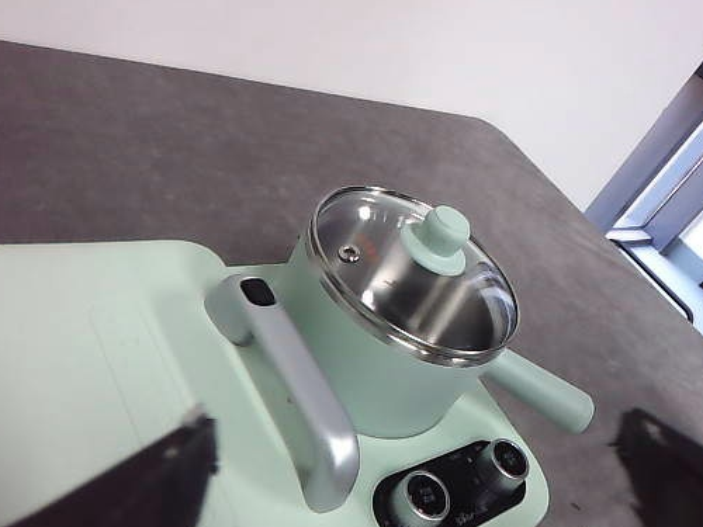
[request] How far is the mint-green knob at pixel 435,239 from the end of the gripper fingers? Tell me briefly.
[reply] Something like 28.5cm.
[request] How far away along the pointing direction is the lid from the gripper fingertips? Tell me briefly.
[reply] Approximately 27.4cm.
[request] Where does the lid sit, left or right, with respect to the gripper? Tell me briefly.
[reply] Left for the lid.
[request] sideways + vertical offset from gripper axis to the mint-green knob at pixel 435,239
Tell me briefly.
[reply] It's 0.9cm right and 4.7cm down.
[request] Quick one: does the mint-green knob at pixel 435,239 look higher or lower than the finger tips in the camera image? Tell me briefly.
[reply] In the camera image, the mint-green knob at pixel 435,239 appears higher than the finger tips.
